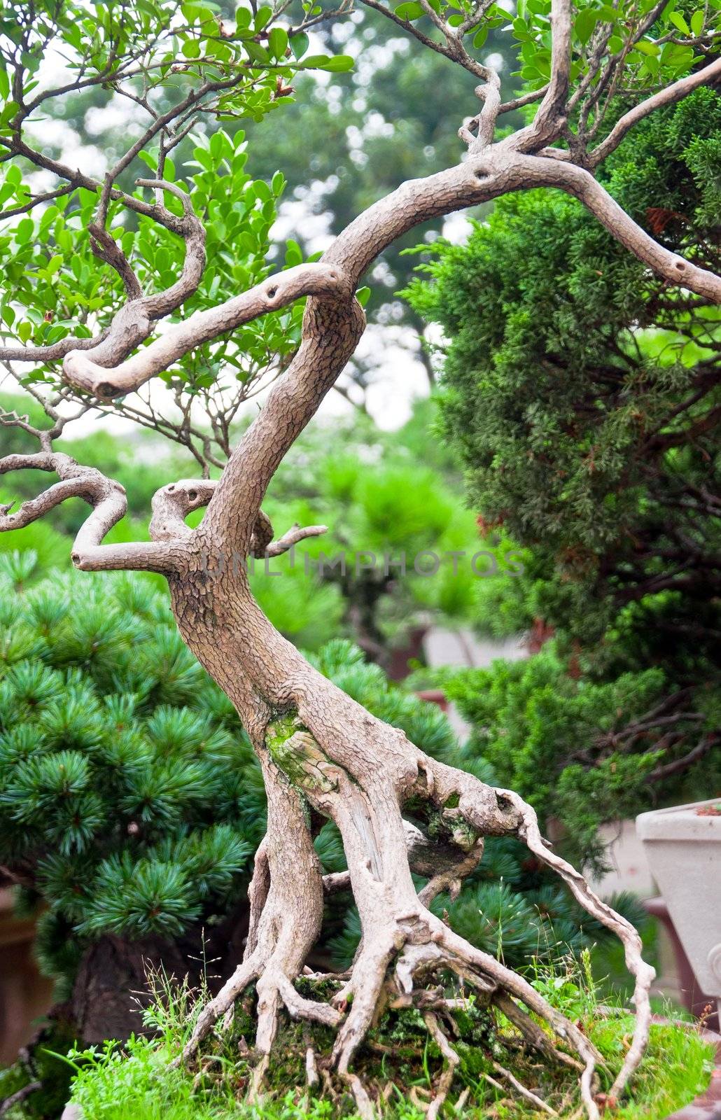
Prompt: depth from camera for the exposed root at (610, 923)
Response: approx. 4.0 feet

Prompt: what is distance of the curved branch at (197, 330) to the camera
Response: approx. 3.8 feet

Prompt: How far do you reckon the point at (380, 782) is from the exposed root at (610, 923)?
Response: approx. 0.8 feet

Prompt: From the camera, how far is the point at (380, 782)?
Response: approx. 4.2 feet

